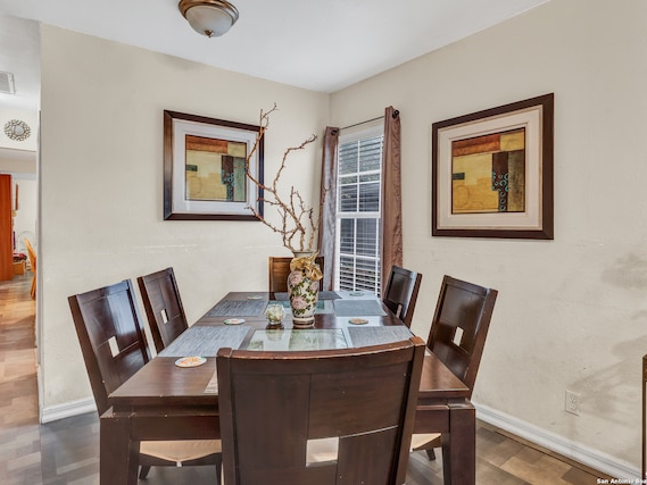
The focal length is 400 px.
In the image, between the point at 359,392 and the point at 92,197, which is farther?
the point at 92,197

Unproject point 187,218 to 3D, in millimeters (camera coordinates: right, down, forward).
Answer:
(-1058, -186, 3144)

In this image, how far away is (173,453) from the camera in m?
1.44

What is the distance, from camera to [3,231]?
7.86 meters

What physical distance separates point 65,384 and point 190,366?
1.93m

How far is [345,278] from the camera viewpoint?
12.6ft

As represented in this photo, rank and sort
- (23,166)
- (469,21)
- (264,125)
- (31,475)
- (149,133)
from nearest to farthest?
(31,475) → (469,21) → (149,133) → (264,125) → (23,166)

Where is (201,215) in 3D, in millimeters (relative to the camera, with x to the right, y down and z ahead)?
(-965, -217, 3213)

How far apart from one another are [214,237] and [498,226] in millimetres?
2151

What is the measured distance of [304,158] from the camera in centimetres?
379

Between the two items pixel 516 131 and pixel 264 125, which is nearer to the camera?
pixel 516 131

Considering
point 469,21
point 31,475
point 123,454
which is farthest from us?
point 469,21

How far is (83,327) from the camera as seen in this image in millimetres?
1415

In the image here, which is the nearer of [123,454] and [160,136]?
[123,454]

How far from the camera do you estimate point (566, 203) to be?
2178mm

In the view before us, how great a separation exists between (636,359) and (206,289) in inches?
111

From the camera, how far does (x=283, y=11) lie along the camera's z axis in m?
2.40

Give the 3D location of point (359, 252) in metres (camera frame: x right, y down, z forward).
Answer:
(0.33, 0.09, 3.68)

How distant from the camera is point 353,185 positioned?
3.69 metres

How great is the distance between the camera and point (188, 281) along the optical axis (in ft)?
10.5

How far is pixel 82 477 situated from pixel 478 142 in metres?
2.89

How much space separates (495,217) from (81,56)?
2.90 meters

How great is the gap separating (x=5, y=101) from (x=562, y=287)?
5.51m
